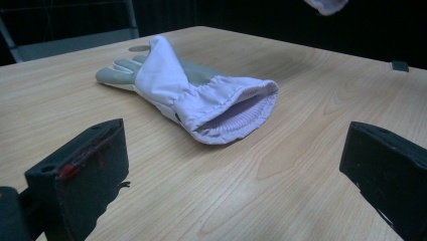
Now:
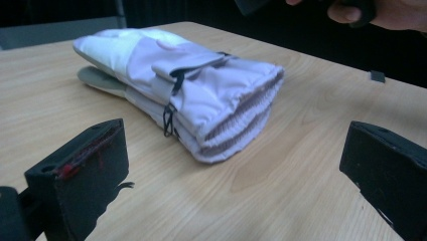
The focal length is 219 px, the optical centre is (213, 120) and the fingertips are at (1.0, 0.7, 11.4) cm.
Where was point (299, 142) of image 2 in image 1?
[323, 130]
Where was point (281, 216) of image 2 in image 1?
[304, 210]
